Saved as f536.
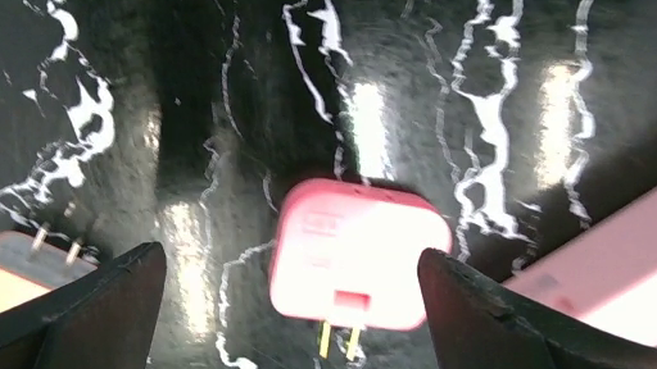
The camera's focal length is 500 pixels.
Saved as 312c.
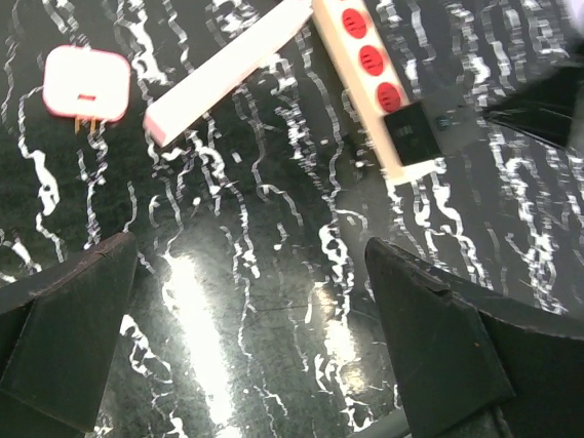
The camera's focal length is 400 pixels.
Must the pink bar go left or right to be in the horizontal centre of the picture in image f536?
left
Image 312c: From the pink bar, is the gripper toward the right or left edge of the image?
right
